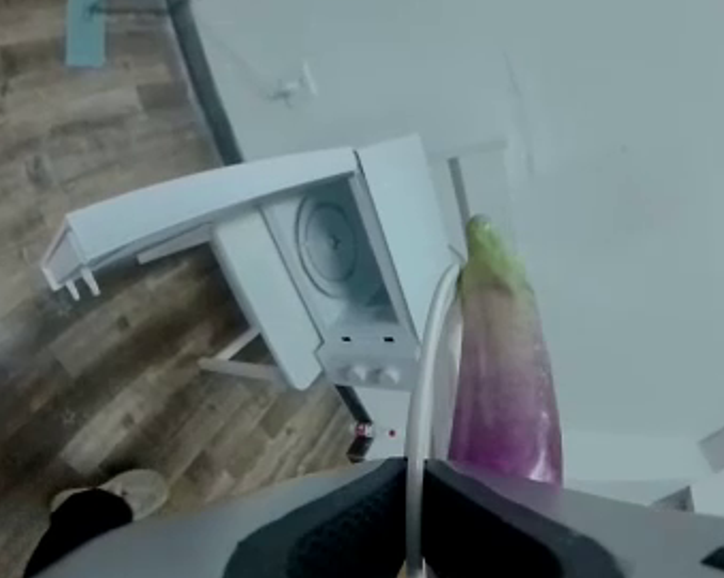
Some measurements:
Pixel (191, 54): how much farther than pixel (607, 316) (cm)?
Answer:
15.7 cm
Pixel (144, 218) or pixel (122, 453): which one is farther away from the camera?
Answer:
pixel (122, 453)
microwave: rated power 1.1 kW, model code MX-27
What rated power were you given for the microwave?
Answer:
1.1 kW
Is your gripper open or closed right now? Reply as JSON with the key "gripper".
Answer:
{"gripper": "closed"}
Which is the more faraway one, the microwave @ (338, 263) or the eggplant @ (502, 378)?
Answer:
the microwave
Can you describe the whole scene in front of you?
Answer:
My black gripper fingers are pinching the rim of a white dish, with a purple eggplant with a green top beside it. Beyond it is a white microwave with its door hanging open, and the view is tilted. A wood-look floor, a pale wall and someone's shoe are also visible.
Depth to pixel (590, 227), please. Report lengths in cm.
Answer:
62.2 cm
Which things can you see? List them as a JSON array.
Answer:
["microwave", "eggplant", "white dish", "black gripper fingers", "wood-look floor", "pale wall", "dark baseboard", "shoe"]
